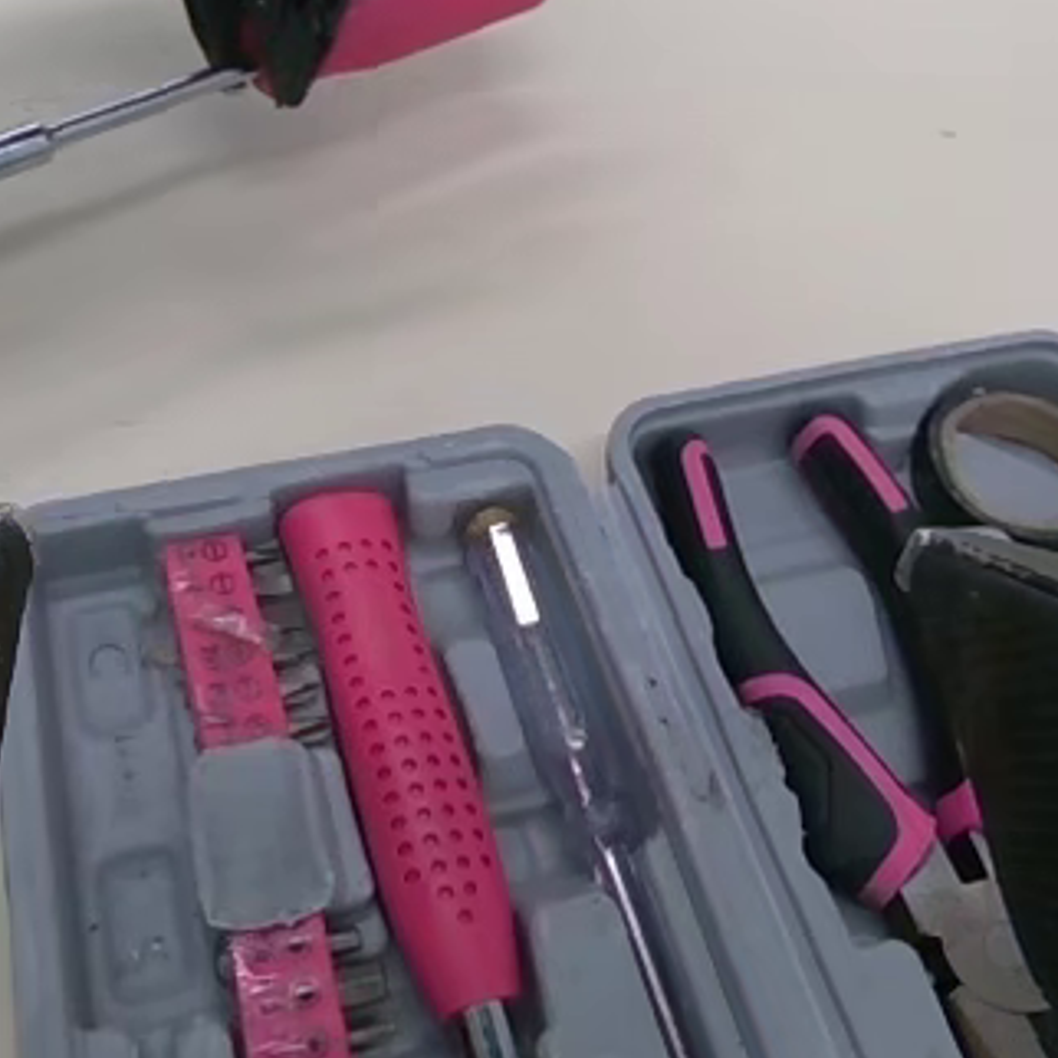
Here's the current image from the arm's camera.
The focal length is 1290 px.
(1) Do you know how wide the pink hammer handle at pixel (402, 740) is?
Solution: 2.1cm
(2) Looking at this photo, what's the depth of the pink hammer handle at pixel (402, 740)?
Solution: 23.0cm
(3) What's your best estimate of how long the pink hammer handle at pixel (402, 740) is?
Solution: 9.9cm
